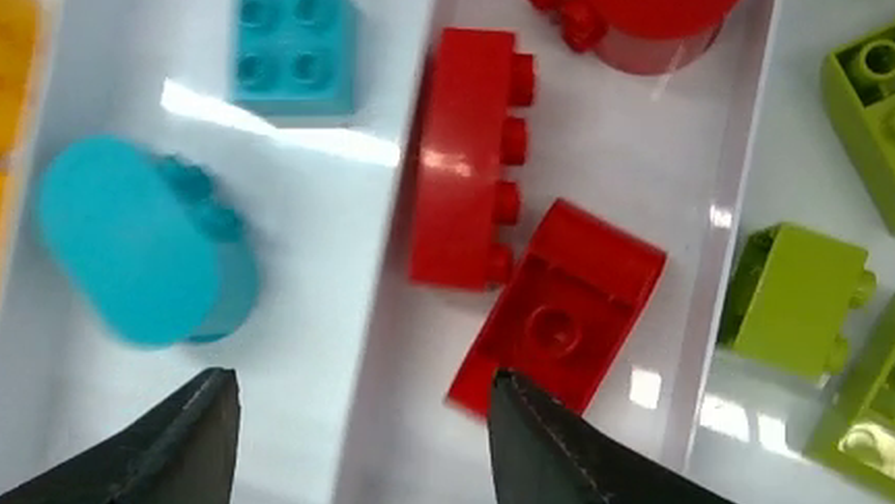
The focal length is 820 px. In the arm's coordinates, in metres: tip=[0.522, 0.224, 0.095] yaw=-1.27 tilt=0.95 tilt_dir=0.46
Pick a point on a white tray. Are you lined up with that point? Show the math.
White tray: at (761, 415)
Going straight down, the gripper lands at: (429, 368)
Error right in the picture ≈ 0.085 m
Error up in the picture ≈ -0.012 m
Picture right, in the arm's axes = (cos(yaw), sin(yaw)) = (cos(-1.27), sin(-1.27)) = (0.296, -0.955)
Picture up, in the arm's axes = (-sin(yaw), cos(yaw)) = (0.955, 0.296)
Move = error right × picture right + error up × picture up = 0.085 × (0.296, -0.955) + (-0.012) × (0.955, 0.296) = (0.014, -0.085) m
New position = tip + move = (0.522, 0.224) + (0.014, -0.085) = (0.536, 0.139) m
Length of the move = √(0.014² + (-0.085)²) = 0.086 m
Lined up (within 0.02 m)? 0.086 ≥ 0.02, so no
